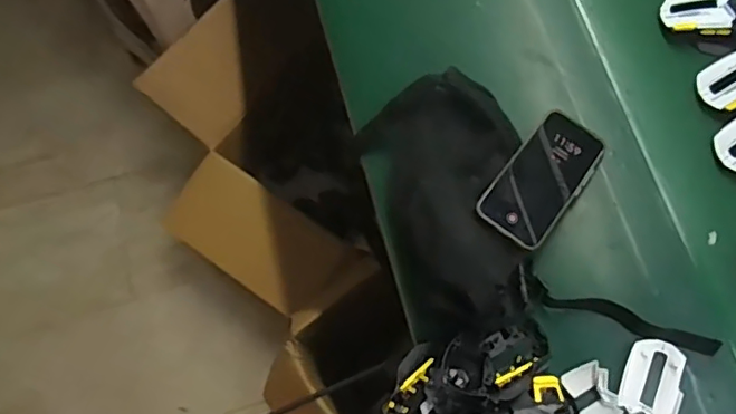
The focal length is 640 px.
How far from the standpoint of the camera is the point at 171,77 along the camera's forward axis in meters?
1.291

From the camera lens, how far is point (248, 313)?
1367 mm

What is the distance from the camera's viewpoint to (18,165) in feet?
5.308

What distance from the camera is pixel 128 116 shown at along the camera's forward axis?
1613 mm

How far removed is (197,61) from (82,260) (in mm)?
520

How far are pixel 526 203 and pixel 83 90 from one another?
133.4cm

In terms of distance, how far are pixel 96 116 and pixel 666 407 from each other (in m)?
1.443

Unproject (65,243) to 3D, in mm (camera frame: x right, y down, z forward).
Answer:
(-628, 80, 1524)

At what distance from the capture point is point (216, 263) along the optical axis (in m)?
1.366

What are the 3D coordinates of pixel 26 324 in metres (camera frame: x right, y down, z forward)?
(-0.670, 0.238, 1.451)

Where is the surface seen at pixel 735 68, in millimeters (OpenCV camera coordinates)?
(412, -157, 659)

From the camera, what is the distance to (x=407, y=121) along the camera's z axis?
69.0cm

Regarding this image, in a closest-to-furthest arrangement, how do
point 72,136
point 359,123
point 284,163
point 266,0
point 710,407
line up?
1. point 710,407
2. point 359,123
3. point 266,0
4. point 284,163
5. point 72,136

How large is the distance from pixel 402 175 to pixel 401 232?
6.2 cm

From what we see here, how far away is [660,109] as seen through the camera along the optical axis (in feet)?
2.260

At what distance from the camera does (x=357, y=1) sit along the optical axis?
0.793 meters

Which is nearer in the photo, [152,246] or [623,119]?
[623,119]

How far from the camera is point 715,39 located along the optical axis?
0.684m

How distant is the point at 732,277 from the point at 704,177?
0.381ft

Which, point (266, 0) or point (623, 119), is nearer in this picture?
point (623, 119)

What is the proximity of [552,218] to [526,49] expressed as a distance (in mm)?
221

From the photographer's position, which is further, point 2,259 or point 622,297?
point 2,259

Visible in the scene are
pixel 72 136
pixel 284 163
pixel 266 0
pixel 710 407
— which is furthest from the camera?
pixel 72 136
